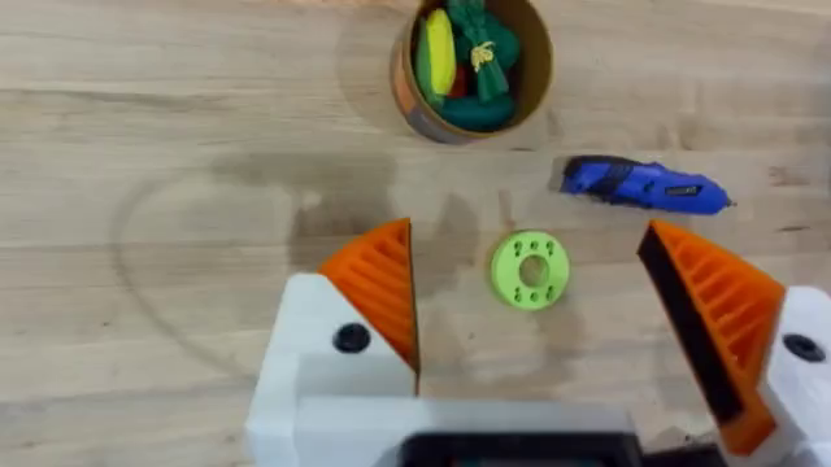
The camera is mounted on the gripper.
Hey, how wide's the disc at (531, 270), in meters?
Approx. 0.096 meters.

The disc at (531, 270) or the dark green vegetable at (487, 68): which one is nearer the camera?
The dark green vegetable.

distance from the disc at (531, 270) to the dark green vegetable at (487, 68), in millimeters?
Approx. 233 millimeters.

